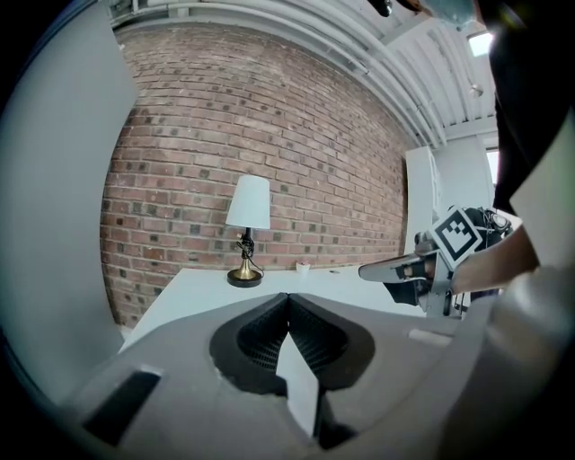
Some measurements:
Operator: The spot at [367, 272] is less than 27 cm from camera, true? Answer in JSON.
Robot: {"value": true}
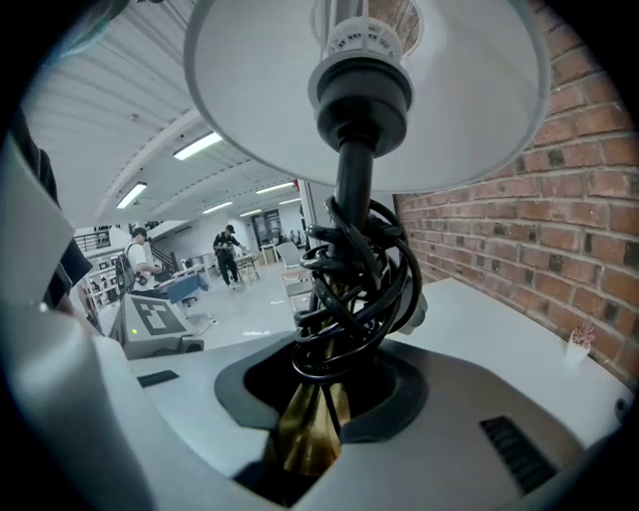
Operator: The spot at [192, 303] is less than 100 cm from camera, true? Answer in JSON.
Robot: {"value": false}
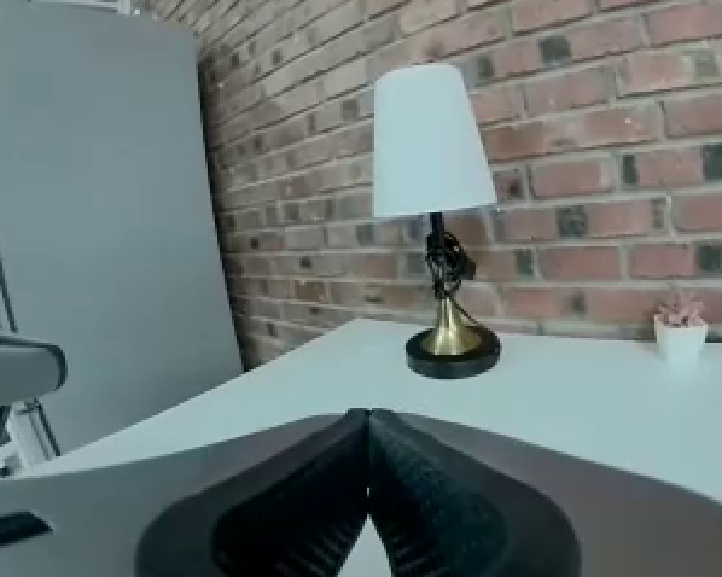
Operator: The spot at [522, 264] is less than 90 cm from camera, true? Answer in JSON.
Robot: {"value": true}
